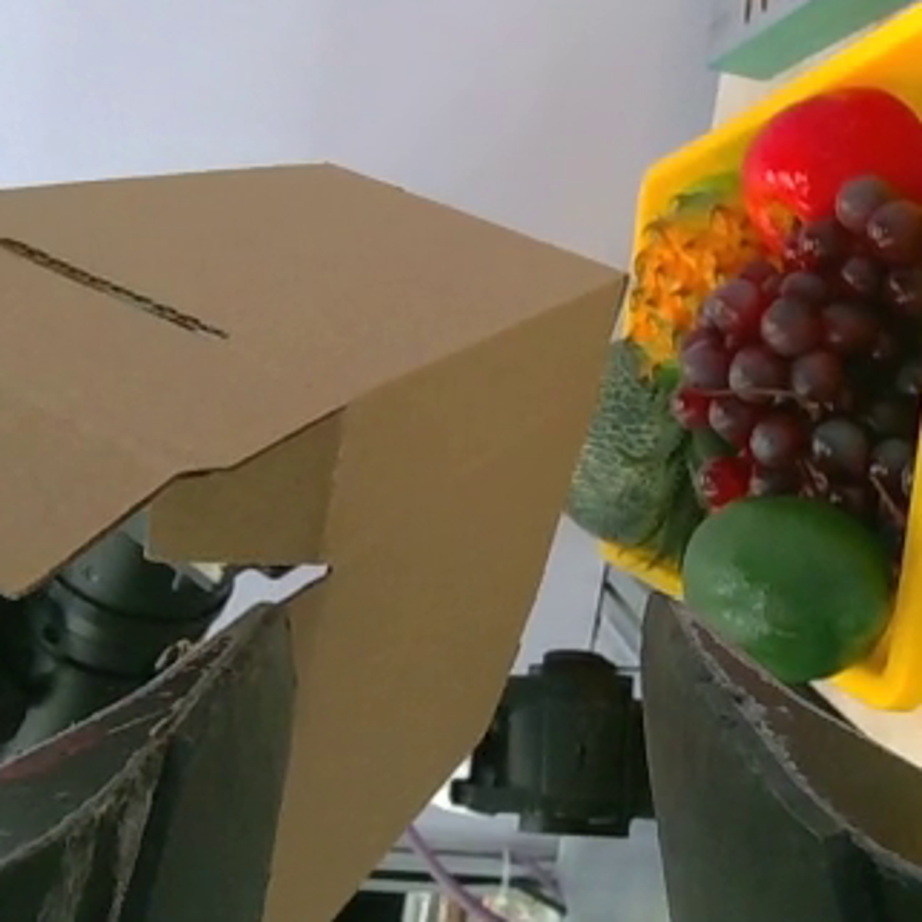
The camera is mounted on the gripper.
If this image were rotated 180 degrees, which side of the green fruit at (788, 578) would the gripper be on, left or right?
Answer: right
If the green fruit at (788, 578) were pushed to the right in the image, would it end up nearer the photo's centre?
Answer: no
